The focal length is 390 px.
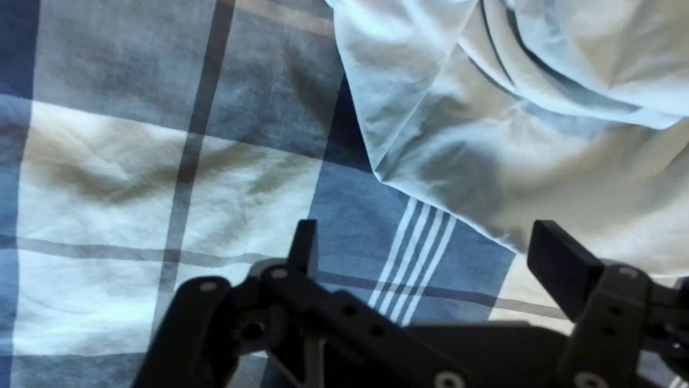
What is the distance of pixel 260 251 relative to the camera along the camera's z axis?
0.267 metres

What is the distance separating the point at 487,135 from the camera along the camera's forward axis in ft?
0.806

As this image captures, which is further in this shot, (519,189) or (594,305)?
(519,189)

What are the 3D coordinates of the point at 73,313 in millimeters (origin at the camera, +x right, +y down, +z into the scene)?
(-172, 74, 248)

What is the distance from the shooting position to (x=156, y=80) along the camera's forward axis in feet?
0.720

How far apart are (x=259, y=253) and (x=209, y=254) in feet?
0.106

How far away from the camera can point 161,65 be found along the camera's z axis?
0.218 m

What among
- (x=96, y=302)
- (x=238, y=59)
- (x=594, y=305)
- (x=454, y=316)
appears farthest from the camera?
(x=454, y=316)

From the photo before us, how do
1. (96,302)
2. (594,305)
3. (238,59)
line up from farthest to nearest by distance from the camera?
(96,302) → (238,59) → (594,305)

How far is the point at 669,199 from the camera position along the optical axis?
279mm

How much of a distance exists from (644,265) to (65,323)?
15.42 inches

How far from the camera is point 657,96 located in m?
0.183

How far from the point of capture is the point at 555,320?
32.8 cm

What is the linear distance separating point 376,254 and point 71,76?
209mm

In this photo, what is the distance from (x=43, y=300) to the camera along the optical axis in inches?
9.47

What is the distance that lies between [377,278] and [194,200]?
0.450ft

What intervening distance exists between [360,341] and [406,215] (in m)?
0.197

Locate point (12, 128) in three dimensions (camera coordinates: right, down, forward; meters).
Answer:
(-0.176, -0.035, 0.208)

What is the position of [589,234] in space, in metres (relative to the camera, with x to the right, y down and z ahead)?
(0.166, 0.027, 0.272)

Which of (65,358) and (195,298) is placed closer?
(195,298)

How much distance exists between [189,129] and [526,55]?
0.652ft

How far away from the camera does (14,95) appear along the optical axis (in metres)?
0.203
